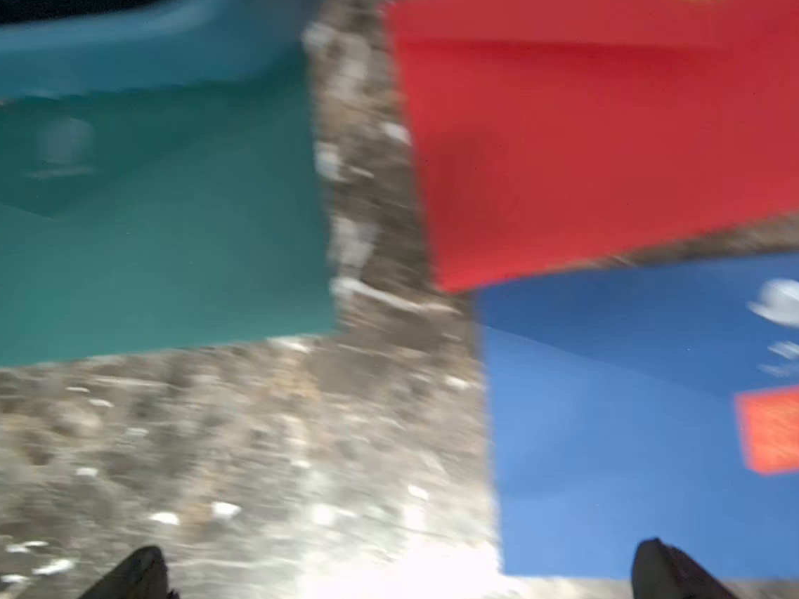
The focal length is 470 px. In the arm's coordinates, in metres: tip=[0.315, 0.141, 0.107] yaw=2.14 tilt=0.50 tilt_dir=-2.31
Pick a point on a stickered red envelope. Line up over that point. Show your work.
Stickered red envelope: at (740, 118)
Spot straight below the gripper: (436, 433)
Error right in the picture ≈ 0.112 m
Error up in the picture ≈ 0.115 m
Picture right, in the arm's axes = (cos(yaw), sin(yaw)) = (cos(2.14), sin(2.14)) = (-0.539, 0.842)
Picture up, in the arm's axes = (-sin(yaw), cos(yaw)) = (-0.842, -0.539)
Move = error right · picture right + error up · picture up = 0.112 · (-0.539, 0.842) + 0.115 · (-0.842, -0.539) = (-0.157, 0.032) m
New position = tip + move = (0.315, 0.141) + (-0.157, 0.032) = (0.158, 0.173) m
Distance to move = √((-0.157)² + 0.032²) = 0.160 m
Already lined up (within 0.02 m)? 0.160 ≥ 0.02, so no
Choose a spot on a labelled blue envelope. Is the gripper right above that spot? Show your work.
Labelled blue envelope: at (644, 445)
Spot straight below the gripper: (436, 433)
Error right in the picture ≈ 0.079 m
Error up in the picture ≈ -0.001 m
Picture right, in the arm's axes = (cos(yaw), sin(yaw)) = (cos(2.14), sin(2.14)) = (-0.539, 0.842)
Picture up, in the arm's axes = (-sin(yaw), cos(yaw)) = (-0.842, -0.539)
Move = error right · picture right + error up · picture up = 0.079 · (-0.539, 0.842) + (-0.001) · (-0.842, -0.539) = (-0.042, 0.067) m
New position = tip + move = (0.315, 0.141) + (-0.042, 0.067) = (0.273, 0.208) m
Distance to move = √((-0.042)² + 0.067²) = 0.079 m
Lined up (within 0.02 m)? 0.079 ≥ 0.02, so no
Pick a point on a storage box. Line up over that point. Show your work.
Storage box: at (24, 61)
Spot straight below the gripper: (436, 433)
Error right in the picture ≈ -0.131 m
Error up in the picture ≈ 0.120 m
Picture right, in the arm's axes = (cos(yaw), sin(yaw)) = (cos(2.14), sin(2.14)) = (-0.539, 0.842)
Picture up, in the arm's axes = (-sin(yaw), cos(yaw)) = (-0.842, -0.539)
Move = error right · picture right + error up · picture up = -0.131 · (-0.539, 0.842) + 0.120 · (-0.842, -0.539) = (-0.030, -0.175) m
New position = tip + move = (0.315, 0.141) + (-0.030, -0.175) = (0.285, -0.034) m
Distance to move = √((-0.030)² + (-0.175)²) = 0.178 m
Already lined up (within 0.02 m)? 0.178 ≥ 0.02, so no
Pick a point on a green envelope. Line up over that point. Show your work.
Green envelope: at (97, 258)
Spot straight below the gripper: (436, 433)
Error right in the picture ≈ -0.150 m
Error up in the picture ≈ 0.066 m
Picture right, in the arm's axes = (cos(yaw), sin(yaw)) = (cos(2.14), sin(2.14)) = (-0.539, 0.842)
Picture up, in the arm's axes = (-sin(yaw), cos(yaw)) = (-0.842, -0.539)
Move = error right · picture right + error up · picture up = -0.150 · (-0.539, 0.842) + 0.066 · (-0.842, -0.539) = (0.025, -0.162) m
New position = tip + move = (0.315, 0.141) + (0.025, -0.162) = (0.340, -0.021) m
Distance to move = √(0.025² + (-0.162)²) = 0.164 m
Already lined up (within 0.02 m)? 0.164 ≥ 0.02, so no
